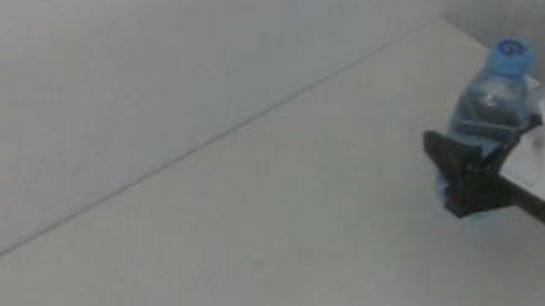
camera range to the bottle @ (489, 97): 0.643 m
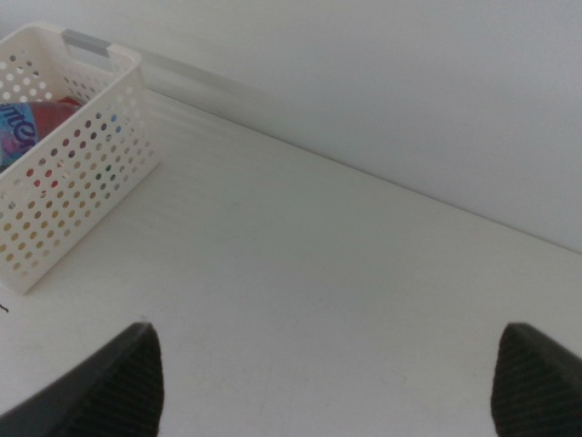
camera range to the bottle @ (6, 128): 0.571 m
